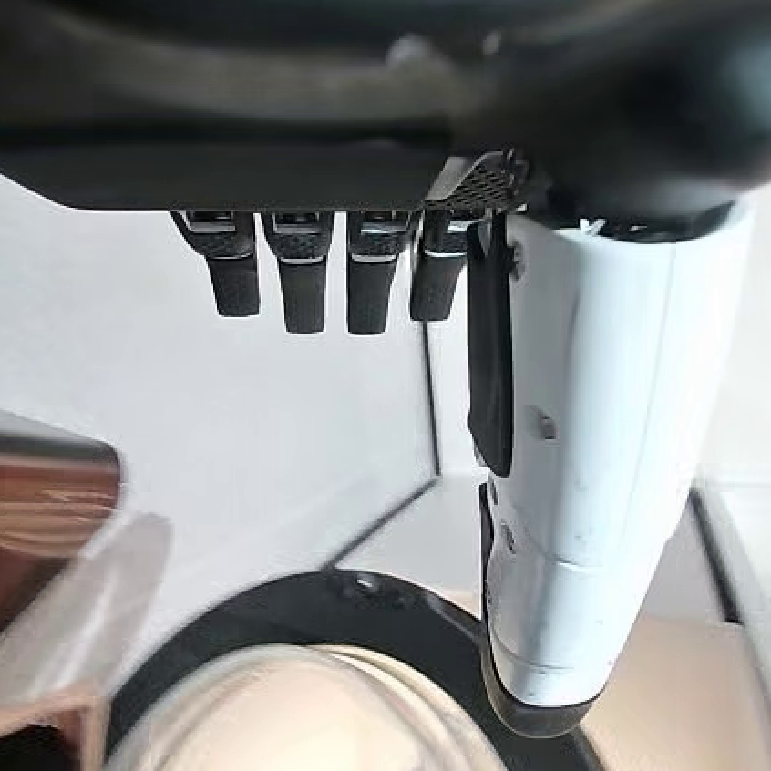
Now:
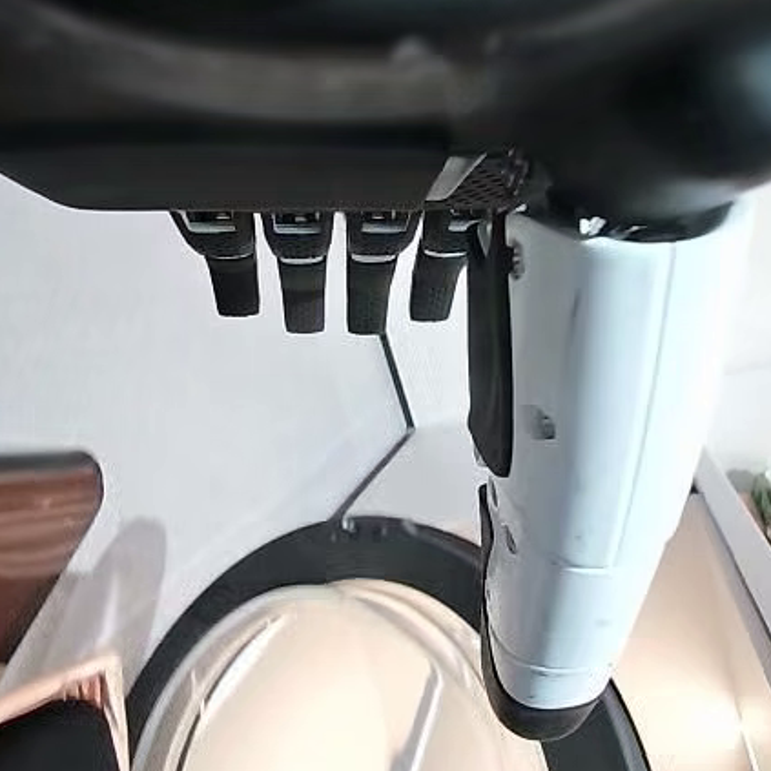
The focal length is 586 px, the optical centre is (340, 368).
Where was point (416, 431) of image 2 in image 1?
[442, 480]
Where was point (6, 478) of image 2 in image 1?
[32, 464]
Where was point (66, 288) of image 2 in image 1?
[133, 271]
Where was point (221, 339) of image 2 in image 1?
[270, 350]
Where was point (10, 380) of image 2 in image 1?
[59, 350]
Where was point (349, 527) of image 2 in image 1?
[365, 583]
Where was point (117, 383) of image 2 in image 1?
[161, 374]
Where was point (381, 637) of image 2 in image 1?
[380, 719]
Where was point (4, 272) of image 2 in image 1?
[78, 244]
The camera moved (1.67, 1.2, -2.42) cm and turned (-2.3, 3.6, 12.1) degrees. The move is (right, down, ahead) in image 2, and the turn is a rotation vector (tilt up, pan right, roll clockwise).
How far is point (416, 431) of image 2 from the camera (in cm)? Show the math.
Same point in image 1: (442, 480)
Lens distortion: small
Corrected for the turn = (442, 480) rotated by (2.3, -3.6, -12.1) degrees = (423, 435)
Shift in x = 423 - 416 = 7 px, too small to triangulate
Depth by eye ≈ 165.2 cm
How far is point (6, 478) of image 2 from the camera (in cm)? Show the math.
Same point in image 1: (32, 464)
Lens distortion: small
Corrected for the turn = (32, 464) rotated by (2.3, -3.6, -12.1) degrees = (12, 511)
Shift in y = 511 - 478 = 33 px
Pixels from centre = 511 - 368 = 143 px
Depth = (focal length × move down - pixels from centre × move ahead) / shift = (586 × 1.2 - 143 × (-2.42)) / 33 = (703.2 - (-346.06)) / 33 = 1049.26 / 33 = 31.8 cm
